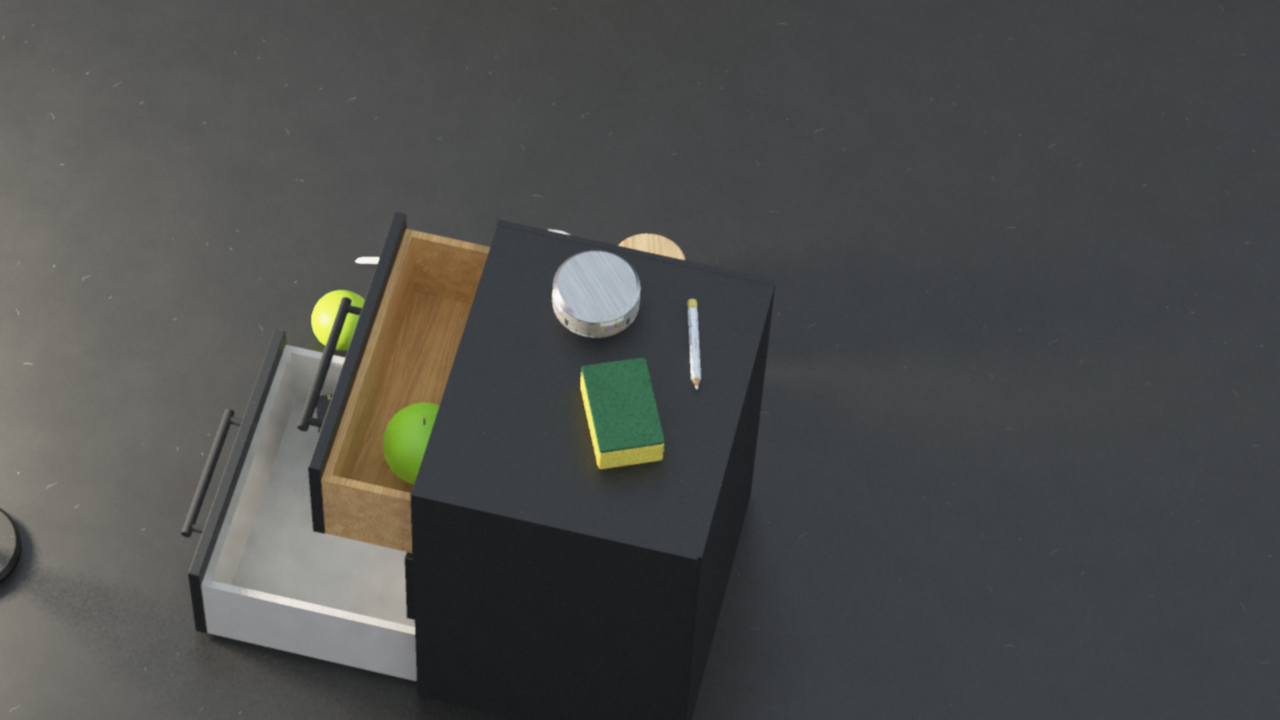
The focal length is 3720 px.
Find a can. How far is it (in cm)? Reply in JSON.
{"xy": [596, 294], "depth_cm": 360.7}
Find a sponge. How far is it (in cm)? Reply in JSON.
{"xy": [622, 413], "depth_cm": 353.3}
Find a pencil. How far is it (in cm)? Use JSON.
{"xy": [694, 342], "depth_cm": 361.2}
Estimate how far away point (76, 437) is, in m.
4.017
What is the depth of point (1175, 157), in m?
4.270
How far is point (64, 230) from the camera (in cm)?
416.3
